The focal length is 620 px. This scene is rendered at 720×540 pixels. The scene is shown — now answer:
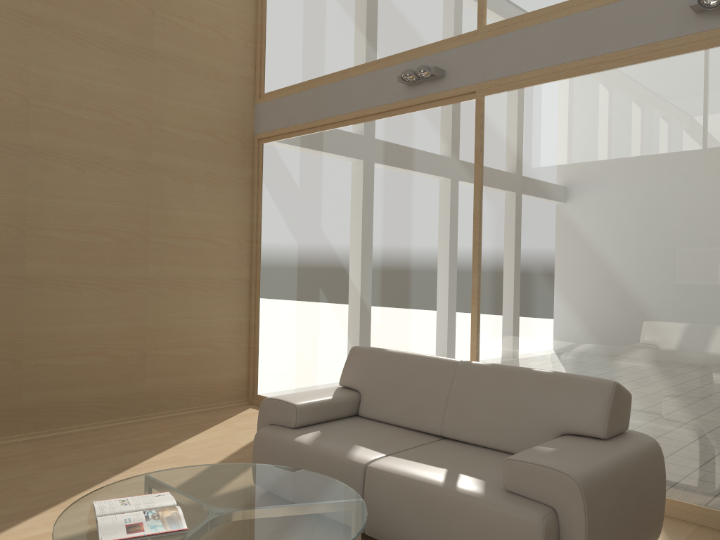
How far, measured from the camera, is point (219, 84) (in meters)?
5.98

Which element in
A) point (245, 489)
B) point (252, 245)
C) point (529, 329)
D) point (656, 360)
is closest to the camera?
point (245, 489)

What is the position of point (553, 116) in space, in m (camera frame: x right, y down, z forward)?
(1.25, -1.00, 4.04)

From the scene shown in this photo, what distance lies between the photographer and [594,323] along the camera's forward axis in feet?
12.5

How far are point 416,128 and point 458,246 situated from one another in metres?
1.02

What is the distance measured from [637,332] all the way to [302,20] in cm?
409

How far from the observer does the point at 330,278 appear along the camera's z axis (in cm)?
550

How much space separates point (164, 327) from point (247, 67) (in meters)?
2.68

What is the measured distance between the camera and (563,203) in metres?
3.98

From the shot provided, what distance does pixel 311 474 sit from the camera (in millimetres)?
2948

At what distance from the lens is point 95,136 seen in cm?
512

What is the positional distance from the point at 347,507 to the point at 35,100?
13.2ft

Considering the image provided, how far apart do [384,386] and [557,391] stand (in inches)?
43.5

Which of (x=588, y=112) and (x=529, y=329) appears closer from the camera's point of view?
(x=588, y=112)

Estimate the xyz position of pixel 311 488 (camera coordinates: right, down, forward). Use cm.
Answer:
(-21, 97, 277)

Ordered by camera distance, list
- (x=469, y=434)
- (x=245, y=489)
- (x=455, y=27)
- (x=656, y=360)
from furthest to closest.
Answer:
(x=455, y=27) → (x=656, y=360) → (x=469, y=434) → (x=245, y=489)

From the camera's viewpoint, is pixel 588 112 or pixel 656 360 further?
pixel 588 112

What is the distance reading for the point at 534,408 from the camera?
313cm

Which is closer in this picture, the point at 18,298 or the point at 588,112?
the point at 588,112

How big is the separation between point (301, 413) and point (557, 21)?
9.68ft

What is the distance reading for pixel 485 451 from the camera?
10.5 feet

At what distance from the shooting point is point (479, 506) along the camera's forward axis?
2554 mm

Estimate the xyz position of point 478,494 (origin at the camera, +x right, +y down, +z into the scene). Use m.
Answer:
(0.49, 0.94, 2.60)
